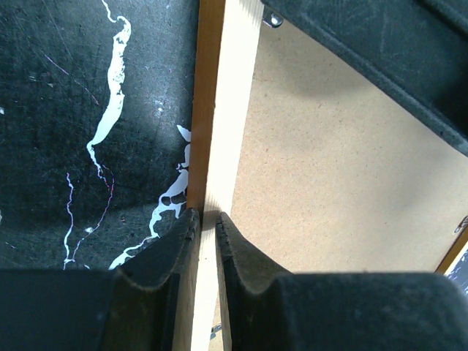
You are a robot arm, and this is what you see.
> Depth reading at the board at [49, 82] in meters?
0.108
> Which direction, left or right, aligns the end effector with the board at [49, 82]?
left
